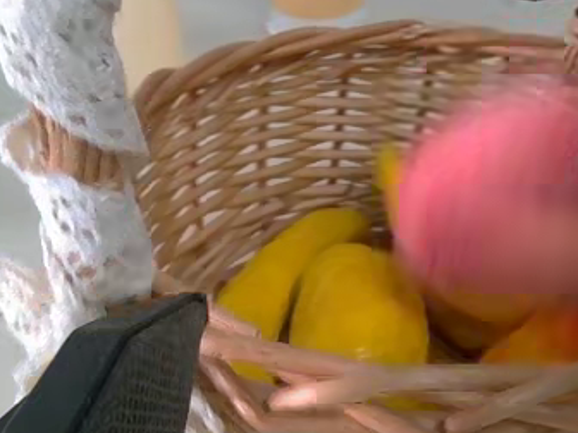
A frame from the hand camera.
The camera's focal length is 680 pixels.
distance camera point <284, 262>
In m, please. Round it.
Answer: Roughly 0.24 metres.
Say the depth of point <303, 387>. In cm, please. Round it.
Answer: It's about 12 centimetres away.
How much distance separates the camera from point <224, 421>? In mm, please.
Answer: 127 millimetres.
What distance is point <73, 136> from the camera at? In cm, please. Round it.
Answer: 11 centimetres from the camera.
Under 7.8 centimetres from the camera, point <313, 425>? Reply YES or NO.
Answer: NO.
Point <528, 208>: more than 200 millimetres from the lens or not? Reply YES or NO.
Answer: NO.
